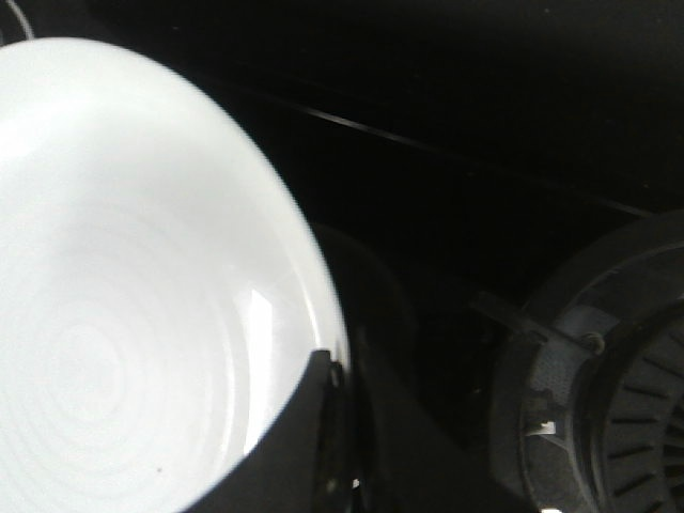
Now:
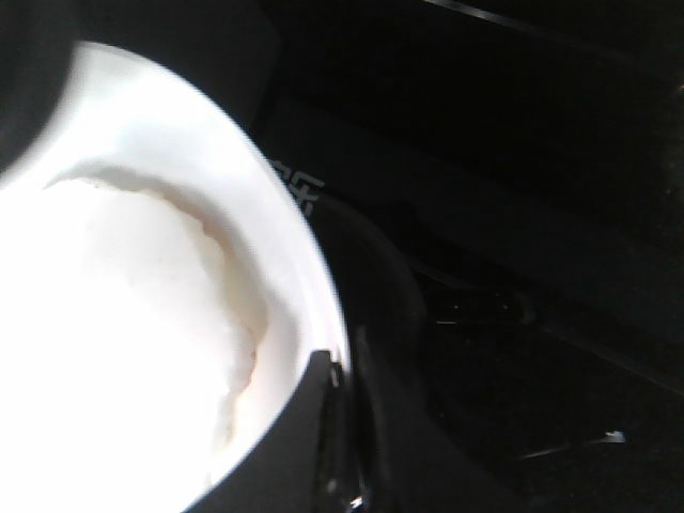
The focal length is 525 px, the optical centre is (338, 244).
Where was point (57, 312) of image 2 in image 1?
out of view
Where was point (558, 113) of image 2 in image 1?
hidden
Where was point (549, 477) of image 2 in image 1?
out of view
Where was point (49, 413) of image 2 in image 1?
out of view
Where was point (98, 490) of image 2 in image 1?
out of view
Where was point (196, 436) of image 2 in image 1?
out of view
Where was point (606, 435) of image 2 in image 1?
out of view
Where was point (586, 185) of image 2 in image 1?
hidden
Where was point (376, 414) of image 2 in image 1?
on the gripper
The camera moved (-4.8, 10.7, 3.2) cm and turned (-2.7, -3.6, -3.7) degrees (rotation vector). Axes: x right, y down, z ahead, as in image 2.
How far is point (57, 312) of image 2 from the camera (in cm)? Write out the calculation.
Same point in image 1: out of view, so can't triangulate
Depth ≈ 14.1 cm
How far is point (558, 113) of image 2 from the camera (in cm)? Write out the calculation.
Same point in image 1: hidden, so can't triangulate
Depth ≈ 18.8 cm
